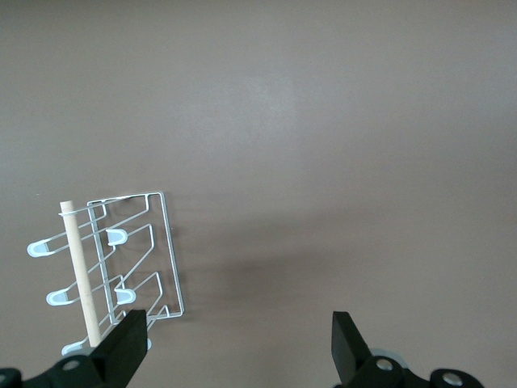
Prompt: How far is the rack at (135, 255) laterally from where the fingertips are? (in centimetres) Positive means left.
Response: 21

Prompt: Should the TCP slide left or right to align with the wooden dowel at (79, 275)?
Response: left

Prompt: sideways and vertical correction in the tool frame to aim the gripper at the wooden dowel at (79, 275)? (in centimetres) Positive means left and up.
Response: [21, -5]

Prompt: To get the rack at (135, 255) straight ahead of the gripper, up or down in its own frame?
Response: down

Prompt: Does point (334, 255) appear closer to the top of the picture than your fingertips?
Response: yes

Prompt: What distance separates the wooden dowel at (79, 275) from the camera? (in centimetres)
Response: 38

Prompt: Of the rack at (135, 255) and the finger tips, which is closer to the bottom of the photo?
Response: the finger tips

